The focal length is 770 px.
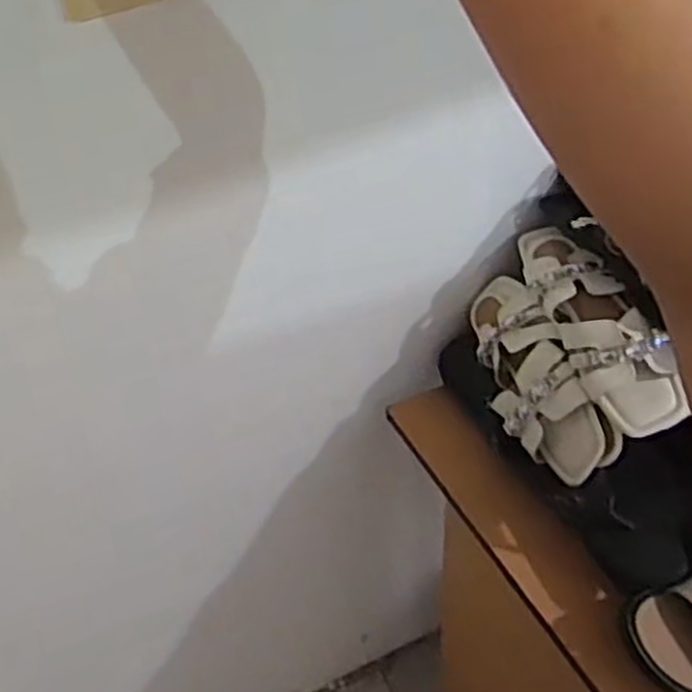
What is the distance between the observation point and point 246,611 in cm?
138.1

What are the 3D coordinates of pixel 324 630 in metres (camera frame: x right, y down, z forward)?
(-0.054, 0.461, 1.397)

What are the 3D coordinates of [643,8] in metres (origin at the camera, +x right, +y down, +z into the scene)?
(0.084, -0.099, 0.224)

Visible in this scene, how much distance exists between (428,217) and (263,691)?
0.922 m

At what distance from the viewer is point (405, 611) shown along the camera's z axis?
1372 millimetres

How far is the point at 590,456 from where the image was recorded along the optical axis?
0.818m

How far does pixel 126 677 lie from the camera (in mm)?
1373

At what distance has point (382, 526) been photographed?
1.338m

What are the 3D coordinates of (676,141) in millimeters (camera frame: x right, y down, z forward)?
(97, -64, 245)

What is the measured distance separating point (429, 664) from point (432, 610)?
6.39 inches

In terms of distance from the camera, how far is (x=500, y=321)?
36.22 inches

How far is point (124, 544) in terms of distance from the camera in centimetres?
136.1

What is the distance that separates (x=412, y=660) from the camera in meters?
1.484

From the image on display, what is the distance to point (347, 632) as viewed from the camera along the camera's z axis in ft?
4.586

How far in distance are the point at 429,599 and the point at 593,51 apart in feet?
4.008
